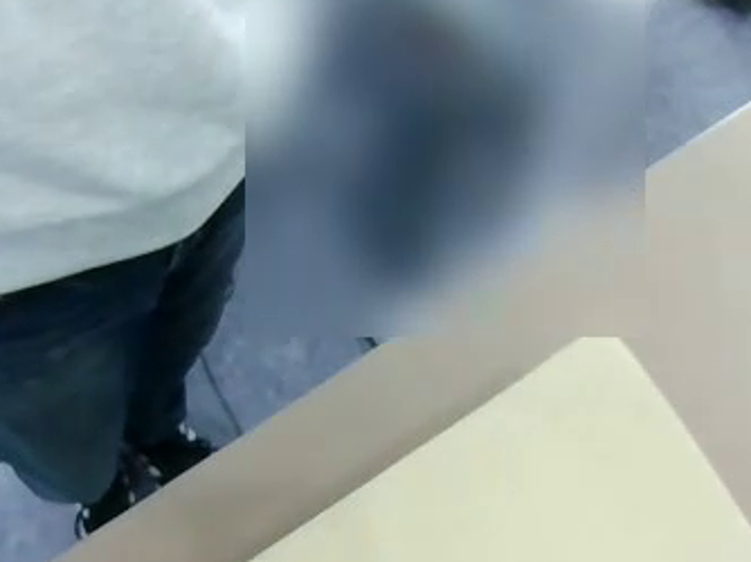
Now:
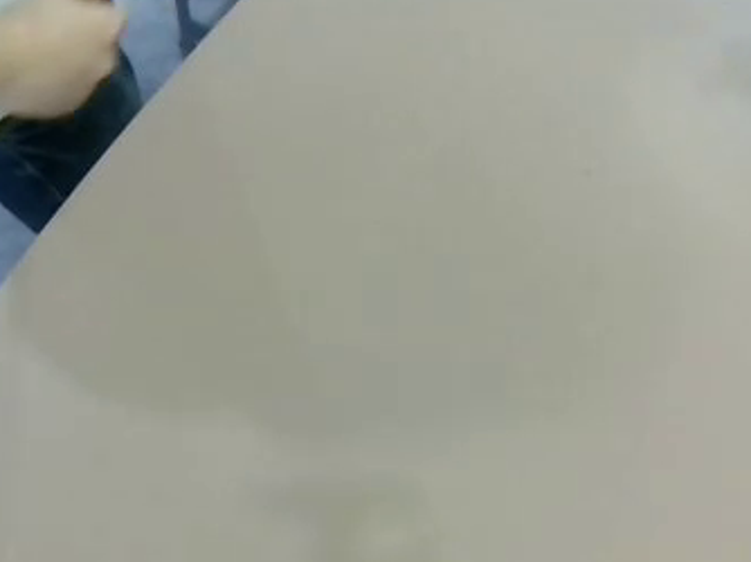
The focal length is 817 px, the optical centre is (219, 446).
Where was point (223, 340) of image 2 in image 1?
out of view
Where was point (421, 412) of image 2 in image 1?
out of view
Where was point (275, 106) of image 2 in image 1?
hidden
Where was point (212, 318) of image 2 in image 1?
out of view
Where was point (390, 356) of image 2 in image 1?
out of view
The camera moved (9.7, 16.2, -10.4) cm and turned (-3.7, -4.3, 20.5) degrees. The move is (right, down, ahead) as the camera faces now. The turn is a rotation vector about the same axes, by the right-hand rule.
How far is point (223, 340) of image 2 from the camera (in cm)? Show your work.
Match in image 1: out of view, so can't triangulate
Depth ~ 46.5 cm
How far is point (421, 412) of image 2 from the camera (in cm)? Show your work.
Match in image 1: out of view, so can't triangulate
Depth ~ 44.2 cm
